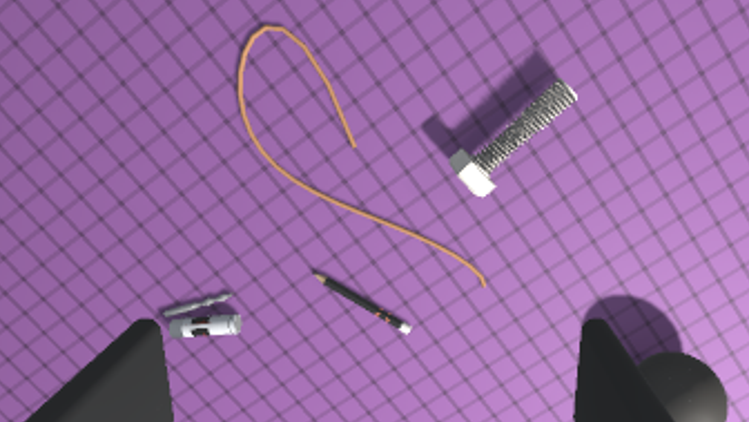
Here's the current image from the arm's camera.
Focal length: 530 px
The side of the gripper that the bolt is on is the right.
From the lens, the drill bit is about 40.0 cm away.
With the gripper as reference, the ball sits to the right.
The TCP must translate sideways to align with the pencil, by 3.7 cm left.
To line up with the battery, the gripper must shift left.
